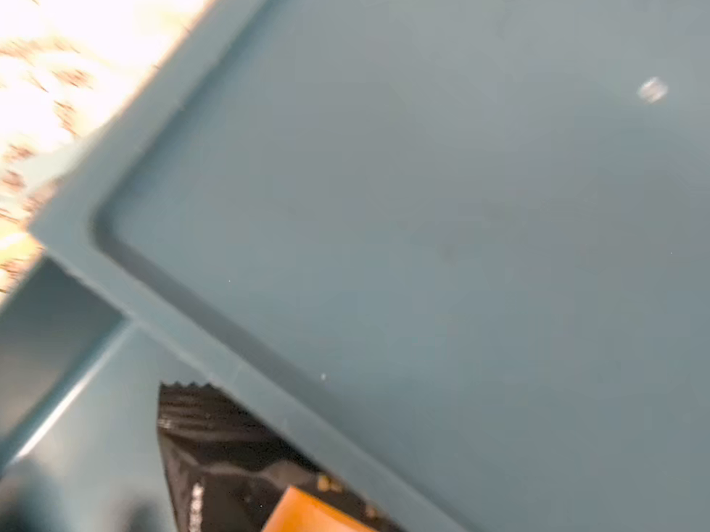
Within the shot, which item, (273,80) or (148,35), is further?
(148,35)

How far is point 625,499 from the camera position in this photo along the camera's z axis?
0.094 m

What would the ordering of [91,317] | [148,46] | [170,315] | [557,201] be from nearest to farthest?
1. [170,315]
2. [557,201]
3. [91,317]
4. [148,46]

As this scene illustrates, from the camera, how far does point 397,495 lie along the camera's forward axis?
0.281ft

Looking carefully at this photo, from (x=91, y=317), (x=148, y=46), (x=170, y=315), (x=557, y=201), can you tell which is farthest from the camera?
(x=148, y=46)

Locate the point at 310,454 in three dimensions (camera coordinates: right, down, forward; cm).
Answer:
(-0.8, 3.2, 8.5)

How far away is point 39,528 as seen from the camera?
0.453 feet

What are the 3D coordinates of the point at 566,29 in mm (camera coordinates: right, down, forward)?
(46, -49, 124)

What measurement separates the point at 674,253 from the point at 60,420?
171mm

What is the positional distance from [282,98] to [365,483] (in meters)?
0.076

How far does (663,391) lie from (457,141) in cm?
6.0

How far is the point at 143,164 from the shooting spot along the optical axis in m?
0.098

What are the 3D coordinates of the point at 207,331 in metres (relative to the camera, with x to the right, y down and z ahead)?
(-0.029, 0.012, 0.090)

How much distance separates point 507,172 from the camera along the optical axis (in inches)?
4.37

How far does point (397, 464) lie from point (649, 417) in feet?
0.157

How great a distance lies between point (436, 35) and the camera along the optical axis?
11.9cm

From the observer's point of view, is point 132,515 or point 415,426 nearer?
point 415,426

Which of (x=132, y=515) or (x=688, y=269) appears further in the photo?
(x=132, y=515)

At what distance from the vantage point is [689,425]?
0.327 feet

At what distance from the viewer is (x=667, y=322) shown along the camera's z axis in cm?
10.6

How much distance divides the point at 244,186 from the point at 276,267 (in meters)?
0.018

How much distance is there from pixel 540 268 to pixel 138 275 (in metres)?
0.081

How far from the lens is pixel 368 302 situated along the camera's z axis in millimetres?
98
